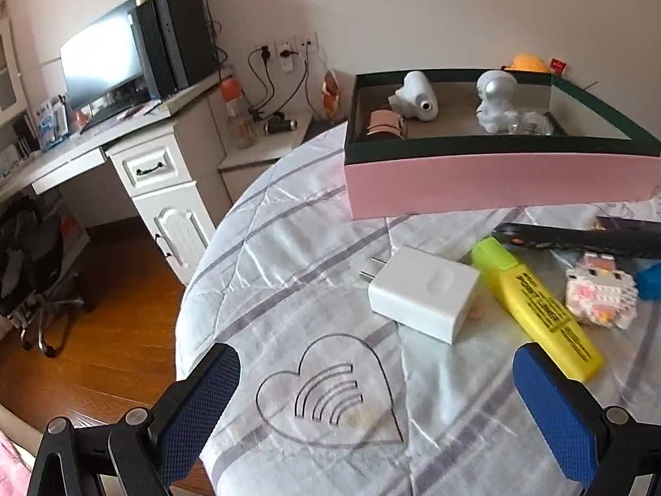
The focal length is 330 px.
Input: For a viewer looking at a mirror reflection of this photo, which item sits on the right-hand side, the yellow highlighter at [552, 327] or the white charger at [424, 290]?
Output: the white charger
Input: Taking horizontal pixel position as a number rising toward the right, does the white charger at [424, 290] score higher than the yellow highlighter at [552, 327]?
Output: no
